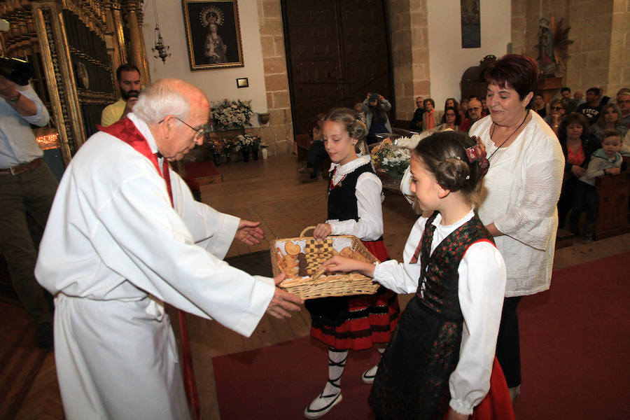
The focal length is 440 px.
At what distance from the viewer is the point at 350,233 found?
7.73ft

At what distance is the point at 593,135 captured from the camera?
520cm

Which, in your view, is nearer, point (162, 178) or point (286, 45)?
point (162, 178)

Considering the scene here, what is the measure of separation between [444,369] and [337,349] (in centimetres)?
83

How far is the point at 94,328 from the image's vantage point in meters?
1.61

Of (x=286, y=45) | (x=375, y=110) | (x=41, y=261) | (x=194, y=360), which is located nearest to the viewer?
(x=41, y=261)

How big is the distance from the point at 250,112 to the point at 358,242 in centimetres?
938

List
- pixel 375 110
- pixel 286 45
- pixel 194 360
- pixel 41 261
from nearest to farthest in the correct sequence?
pixel 41 261, pixel 194 360, pixel 375 110, pixel 286 45

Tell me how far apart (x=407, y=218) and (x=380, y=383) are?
405 centimetres

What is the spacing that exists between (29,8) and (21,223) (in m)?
1.45

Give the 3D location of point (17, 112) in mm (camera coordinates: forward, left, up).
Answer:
(3006, 2030, 666)

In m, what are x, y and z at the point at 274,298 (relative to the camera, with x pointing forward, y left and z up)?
(1.65, 0.15, -0.33)

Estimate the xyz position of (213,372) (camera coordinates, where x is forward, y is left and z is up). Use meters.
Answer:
(2.81, 0.65, -1.03)

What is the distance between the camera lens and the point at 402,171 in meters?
4.58

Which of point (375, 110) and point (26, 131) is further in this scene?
point (375, 110)

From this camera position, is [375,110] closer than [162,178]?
No

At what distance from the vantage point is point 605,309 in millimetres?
3193

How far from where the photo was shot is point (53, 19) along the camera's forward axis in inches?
107

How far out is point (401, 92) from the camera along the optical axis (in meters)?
12.3

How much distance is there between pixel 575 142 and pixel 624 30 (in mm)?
7394

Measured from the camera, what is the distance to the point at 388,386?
1.65 metres

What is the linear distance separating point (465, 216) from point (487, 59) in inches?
445

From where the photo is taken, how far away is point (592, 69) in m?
10.8
